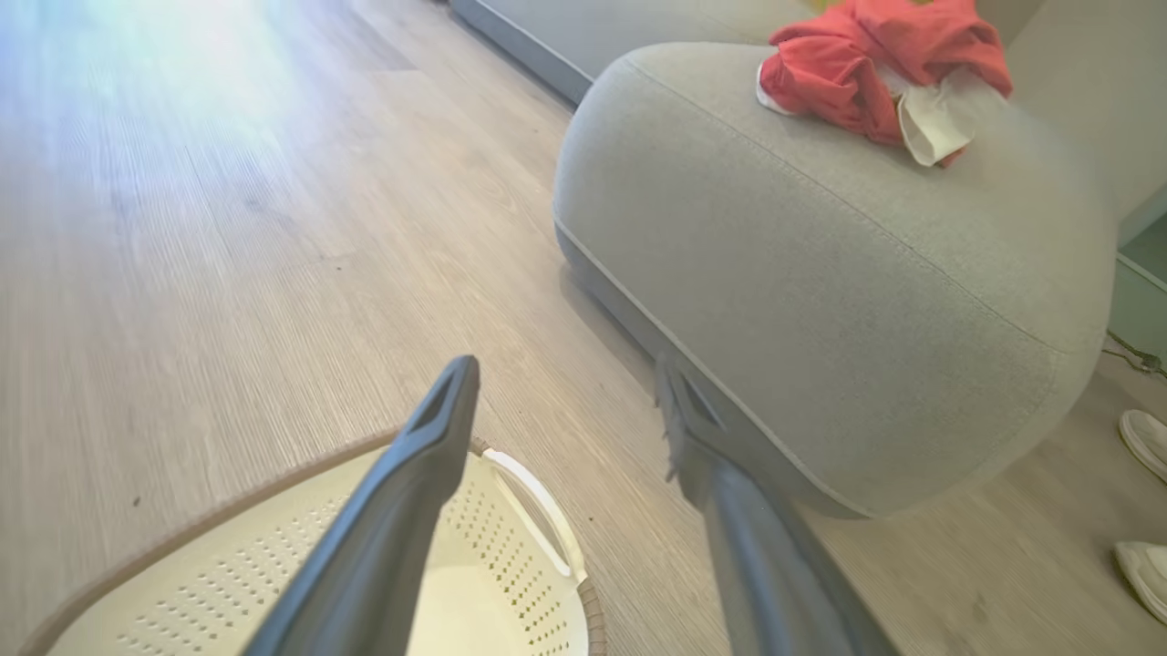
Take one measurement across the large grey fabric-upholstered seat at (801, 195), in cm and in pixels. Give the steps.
Actual span: about 52.5 cm
Opposite edges: (635, 50), (1059, 420)
Span in pixels = sqrt((1059 - 635)^2 + (420 - 50)^2) = 563 px
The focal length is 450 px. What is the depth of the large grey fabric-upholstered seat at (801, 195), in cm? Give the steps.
Distance = focal length * actual span / span in pixels = 450 * 52.5 / 563 = 42.0 cm
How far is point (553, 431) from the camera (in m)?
0.544
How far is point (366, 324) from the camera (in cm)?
58.2
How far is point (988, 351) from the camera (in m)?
0.316
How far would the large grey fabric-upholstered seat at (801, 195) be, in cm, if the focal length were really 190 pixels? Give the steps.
Distance = focal length * actual span / span in pixels = 190 * 52.5 / 563 = 17.7 cm
